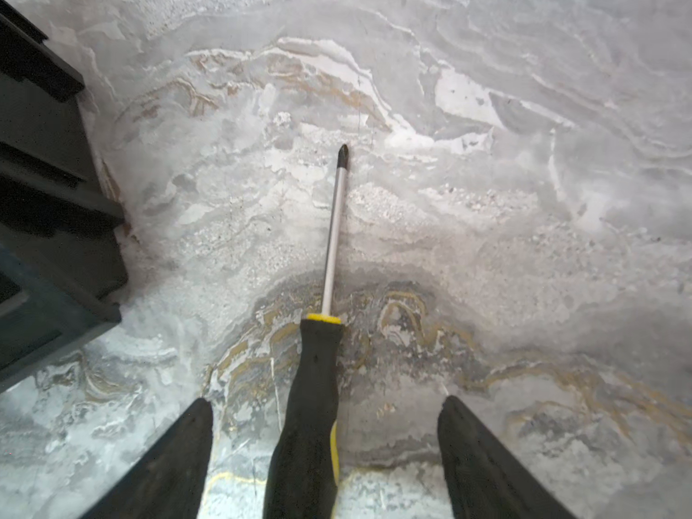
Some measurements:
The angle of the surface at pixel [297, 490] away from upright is 79 deg.
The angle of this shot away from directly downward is 11 deg.
